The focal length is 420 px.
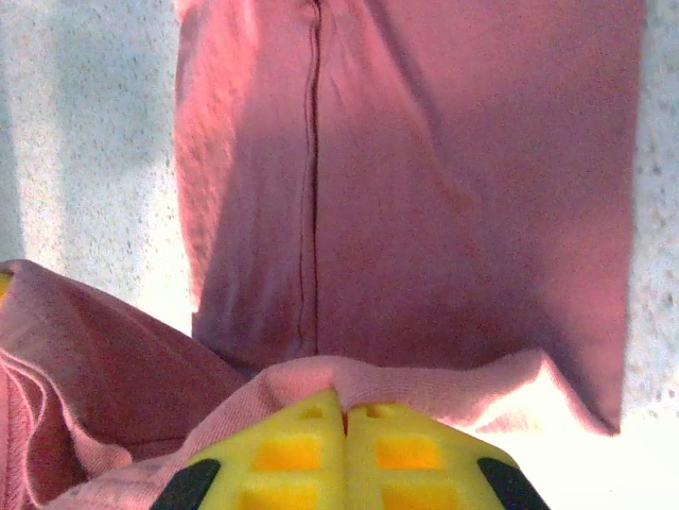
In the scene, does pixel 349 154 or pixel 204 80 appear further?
pixel 204 80

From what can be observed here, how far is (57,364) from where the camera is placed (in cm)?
13.7

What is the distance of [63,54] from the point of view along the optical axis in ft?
1.195

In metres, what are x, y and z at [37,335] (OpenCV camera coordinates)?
(-0.104, 0.026, 0.141)

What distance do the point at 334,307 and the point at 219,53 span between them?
0.166m

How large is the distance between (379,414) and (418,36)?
6.52 inches

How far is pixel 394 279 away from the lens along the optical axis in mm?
206

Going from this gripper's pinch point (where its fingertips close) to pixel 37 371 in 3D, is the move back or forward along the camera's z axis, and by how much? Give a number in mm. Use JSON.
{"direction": "forward", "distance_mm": 40}

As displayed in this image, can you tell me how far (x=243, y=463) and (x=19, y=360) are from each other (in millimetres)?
112

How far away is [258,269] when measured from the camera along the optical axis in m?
0.258

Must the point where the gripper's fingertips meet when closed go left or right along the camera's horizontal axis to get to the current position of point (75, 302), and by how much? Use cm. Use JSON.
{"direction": "left", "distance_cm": 10.5}

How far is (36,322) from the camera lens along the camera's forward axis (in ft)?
0.476

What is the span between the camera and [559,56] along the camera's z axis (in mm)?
156

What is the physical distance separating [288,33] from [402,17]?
0.068 meters

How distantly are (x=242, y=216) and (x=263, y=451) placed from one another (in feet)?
0.677

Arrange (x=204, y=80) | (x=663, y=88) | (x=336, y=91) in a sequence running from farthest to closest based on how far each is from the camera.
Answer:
(x=204, y=80) → (x=336, y=91) → (x=663, y=88)

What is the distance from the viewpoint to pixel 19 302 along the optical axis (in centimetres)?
15.0

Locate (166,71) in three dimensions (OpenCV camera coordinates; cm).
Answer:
(-12.3, -13.1, 28.8)

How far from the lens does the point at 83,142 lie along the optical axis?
0.362m

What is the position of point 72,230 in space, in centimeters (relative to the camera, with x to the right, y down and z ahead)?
(-25.5, -2.8, 39.2)

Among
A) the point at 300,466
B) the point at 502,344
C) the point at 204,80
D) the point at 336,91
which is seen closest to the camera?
the point at 300,466

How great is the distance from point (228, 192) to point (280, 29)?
0.100 m

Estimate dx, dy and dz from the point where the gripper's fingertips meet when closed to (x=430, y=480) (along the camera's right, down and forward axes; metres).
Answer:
(0.011, -0.003, -0.035)

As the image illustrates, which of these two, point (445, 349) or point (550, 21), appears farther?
point (445, 349)

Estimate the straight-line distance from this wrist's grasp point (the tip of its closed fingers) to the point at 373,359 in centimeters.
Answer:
12.4

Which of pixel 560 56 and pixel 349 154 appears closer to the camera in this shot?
pixel 560 56

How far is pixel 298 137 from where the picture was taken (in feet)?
0.749
